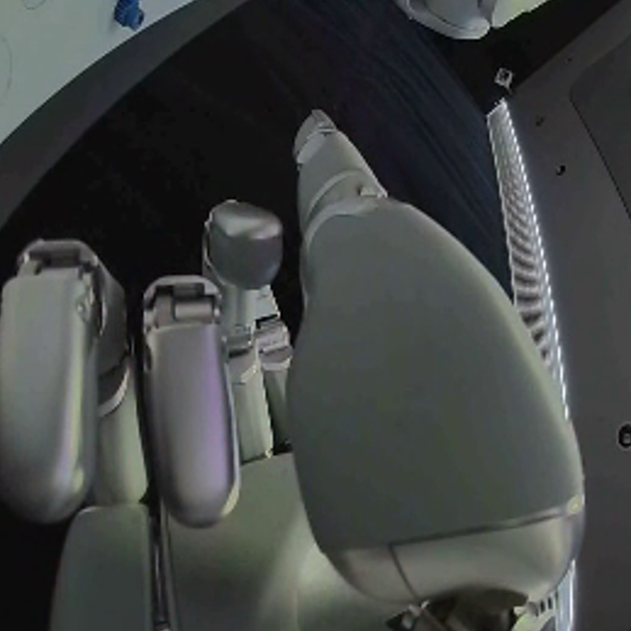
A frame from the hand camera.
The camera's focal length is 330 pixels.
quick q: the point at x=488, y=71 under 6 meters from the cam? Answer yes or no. Yes
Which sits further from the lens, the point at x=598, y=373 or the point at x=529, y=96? Measured from the camera, the farther of the point at x=529, y=96 and the point at x=598, y=373 is the point at x=529, y=96.
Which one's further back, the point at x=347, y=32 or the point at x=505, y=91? Of the pair the point at x=347, y=32 and the point at x=505, y=91, the one farther out is the point at x=505, y=91.
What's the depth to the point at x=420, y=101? Along the camera's viewing axis, the point at x=420, y=101 is 1.71 meters out.
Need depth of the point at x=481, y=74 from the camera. The point at x=481, y=74 appears at a camera distance of 2.34 meters.
